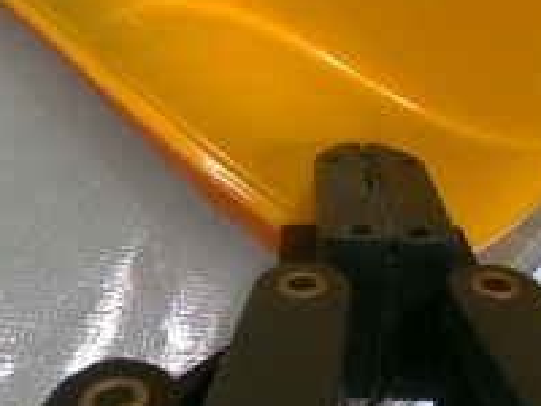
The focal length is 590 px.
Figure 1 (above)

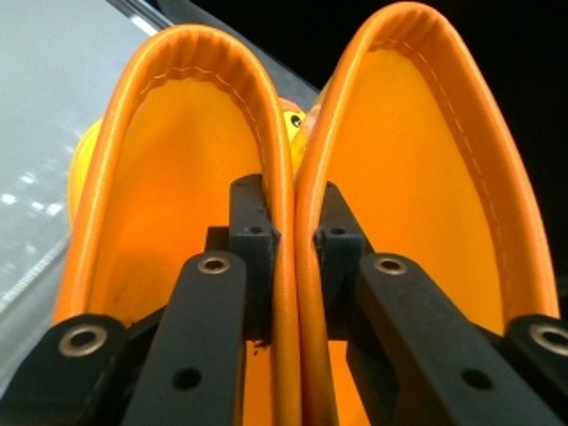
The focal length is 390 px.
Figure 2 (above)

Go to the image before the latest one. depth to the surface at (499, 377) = 6.0 cm.
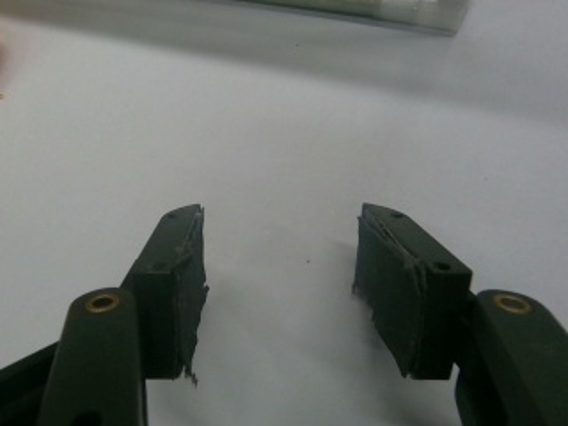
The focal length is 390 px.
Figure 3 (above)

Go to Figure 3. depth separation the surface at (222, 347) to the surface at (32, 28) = 10.1 cm.
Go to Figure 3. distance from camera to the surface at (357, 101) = 15.2 cm.
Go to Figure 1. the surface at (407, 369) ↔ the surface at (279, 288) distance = 2.7 cm.
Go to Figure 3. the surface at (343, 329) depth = 10.8 cm.
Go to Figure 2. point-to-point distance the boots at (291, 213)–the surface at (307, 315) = 2.5 cm.
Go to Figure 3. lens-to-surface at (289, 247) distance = 12.2 cm.
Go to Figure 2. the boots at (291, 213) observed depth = 9.4 cm.
